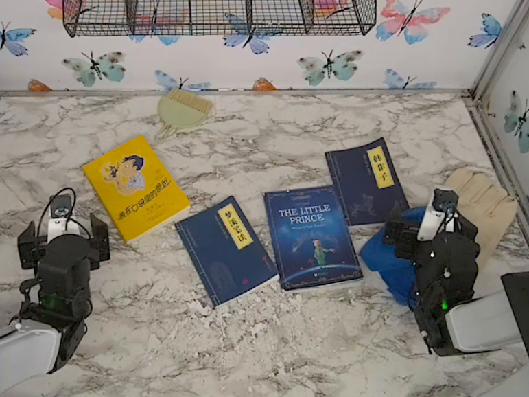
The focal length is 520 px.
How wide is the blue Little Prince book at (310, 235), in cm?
14.6
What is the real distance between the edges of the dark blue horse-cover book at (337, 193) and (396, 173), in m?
0.127
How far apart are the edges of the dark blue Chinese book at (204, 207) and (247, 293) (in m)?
0.187
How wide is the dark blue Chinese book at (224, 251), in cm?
12.5
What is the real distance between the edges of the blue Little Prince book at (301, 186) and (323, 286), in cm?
20.3
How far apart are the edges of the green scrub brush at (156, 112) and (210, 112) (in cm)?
12.6
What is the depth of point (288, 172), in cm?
109.5
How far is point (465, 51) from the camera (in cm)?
117.6
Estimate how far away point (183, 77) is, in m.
1.246
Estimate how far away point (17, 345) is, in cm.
56.2
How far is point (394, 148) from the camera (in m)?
1.131
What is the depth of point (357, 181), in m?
1.066
